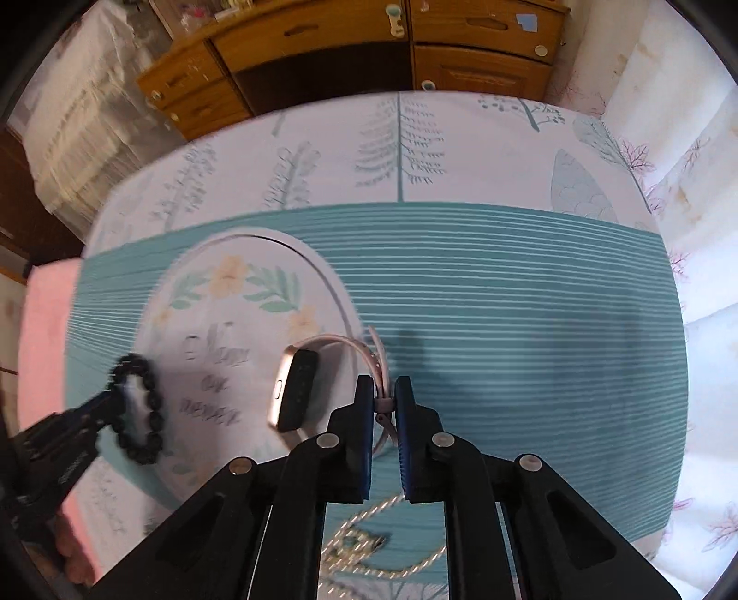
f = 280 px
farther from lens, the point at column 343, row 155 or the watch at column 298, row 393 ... point at column 343, row 155
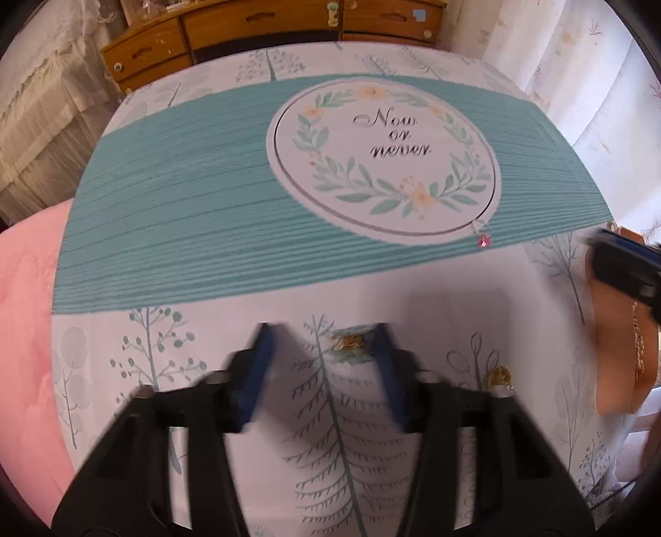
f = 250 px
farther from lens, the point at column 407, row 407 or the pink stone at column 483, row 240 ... pink stone at column 483, row 240
